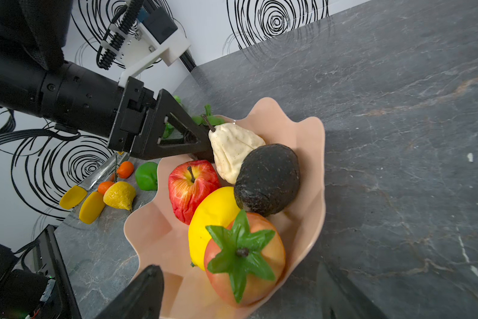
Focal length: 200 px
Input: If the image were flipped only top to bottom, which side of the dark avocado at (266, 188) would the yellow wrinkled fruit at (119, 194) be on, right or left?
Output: Left
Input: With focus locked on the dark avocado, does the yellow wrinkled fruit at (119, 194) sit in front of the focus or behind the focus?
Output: Behind the focus
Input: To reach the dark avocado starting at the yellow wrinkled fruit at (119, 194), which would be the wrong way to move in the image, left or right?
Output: Left
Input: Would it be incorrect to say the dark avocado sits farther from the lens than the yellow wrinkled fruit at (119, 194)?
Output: Yes
